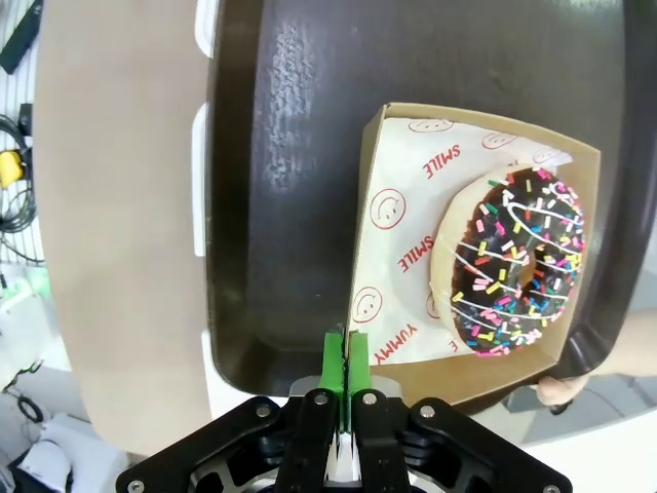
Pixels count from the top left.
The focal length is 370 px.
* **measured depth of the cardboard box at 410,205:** 167 millimeters.
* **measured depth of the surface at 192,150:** 391 millimeters.
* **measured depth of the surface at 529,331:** 170 millimeters.
